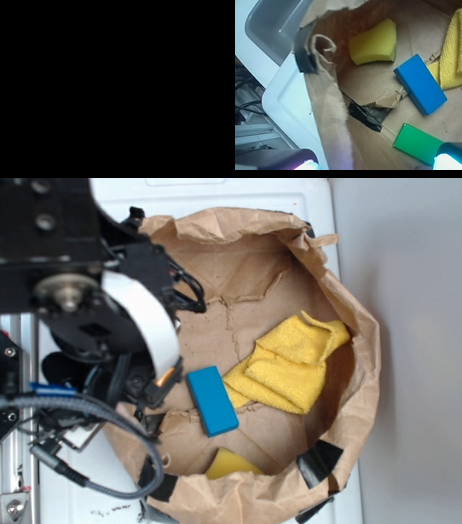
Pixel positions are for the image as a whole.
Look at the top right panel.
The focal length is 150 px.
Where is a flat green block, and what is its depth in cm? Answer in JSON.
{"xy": [417, 144], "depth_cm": 16.1}
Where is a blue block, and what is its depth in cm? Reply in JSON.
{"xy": [420, 83], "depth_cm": 15.5}
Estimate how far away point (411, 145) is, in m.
0.162
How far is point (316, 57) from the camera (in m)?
0.063
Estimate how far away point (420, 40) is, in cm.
17.8
